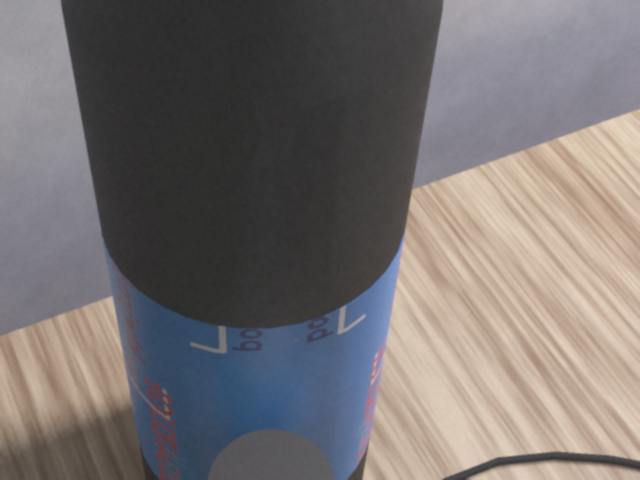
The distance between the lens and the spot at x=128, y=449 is 0.42 m.
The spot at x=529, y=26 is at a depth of 0.58 m.
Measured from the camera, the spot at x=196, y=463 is 0.33 m away.
